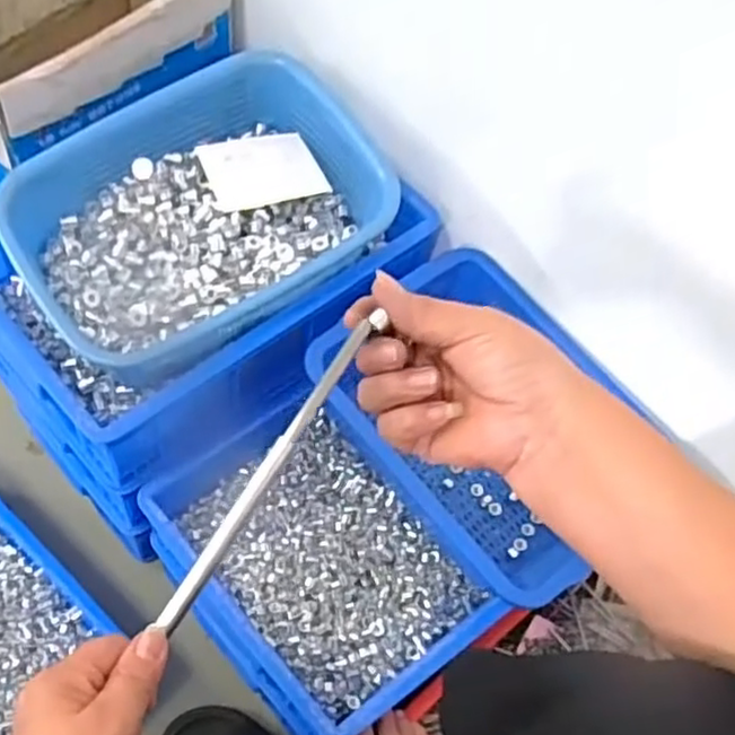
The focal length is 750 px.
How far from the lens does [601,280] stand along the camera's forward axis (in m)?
0.762

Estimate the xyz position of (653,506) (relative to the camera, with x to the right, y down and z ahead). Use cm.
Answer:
(12.8, 6.9, 36.8)

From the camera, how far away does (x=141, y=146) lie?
79.3cm

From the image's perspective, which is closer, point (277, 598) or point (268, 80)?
point (277, 598)

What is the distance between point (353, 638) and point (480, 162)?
0.466 m

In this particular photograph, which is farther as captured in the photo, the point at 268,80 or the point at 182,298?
the point at 268,80

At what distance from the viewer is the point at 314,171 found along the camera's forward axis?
2.712 feet

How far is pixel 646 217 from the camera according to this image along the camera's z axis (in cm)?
72.4

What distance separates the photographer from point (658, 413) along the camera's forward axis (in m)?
0.769

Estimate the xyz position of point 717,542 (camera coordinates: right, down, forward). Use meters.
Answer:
(0.152, 0.083, 0.356)

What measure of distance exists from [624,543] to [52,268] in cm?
59.7

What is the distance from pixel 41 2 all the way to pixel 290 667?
0.784 m

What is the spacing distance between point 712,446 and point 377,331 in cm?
46.3

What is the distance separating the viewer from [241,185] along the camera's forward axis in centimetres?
79.4

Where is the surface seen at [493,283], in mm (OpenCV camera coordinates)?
(113, -68, 797)

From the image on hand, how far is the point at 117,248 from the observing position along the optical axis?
758 mm

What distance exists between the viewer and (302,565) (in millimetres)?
709

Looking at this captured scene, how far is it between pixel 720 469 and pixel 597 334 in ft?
0.545

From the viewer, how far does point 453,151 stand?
2.695 feet

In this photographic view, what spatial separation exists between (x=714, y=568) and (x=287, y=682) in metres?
0.390
